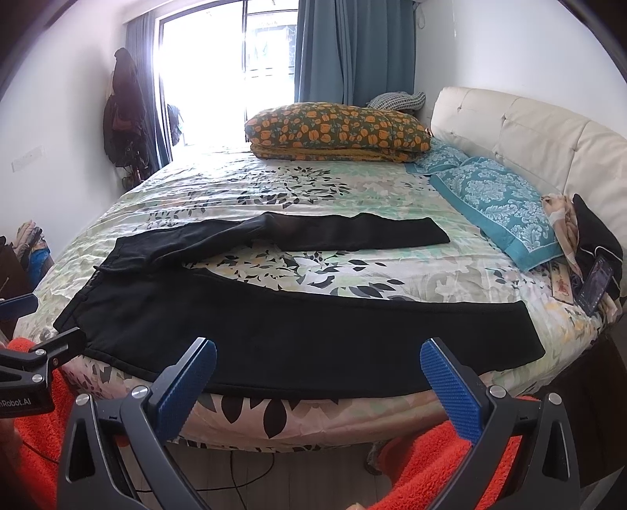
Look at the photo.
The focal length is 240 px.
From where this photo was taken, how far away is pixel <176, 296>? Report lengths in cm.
36.2 cm
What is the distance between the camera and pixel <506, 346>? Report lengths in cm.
28.9 cm
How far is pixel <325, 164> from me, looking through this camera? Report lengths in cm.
108.3 cm
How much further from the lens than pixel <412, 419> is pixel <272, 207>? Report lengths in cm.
43.3 cm
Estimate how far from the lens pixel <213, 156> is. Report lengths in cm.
127.3 cm
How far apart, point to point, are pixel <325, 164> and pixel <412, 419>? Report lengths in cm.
108.8 cm
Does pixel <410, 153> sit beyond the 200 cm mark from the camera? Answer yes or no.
no
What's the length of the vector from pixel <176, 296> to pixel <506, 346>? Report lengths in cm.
56.1 cm
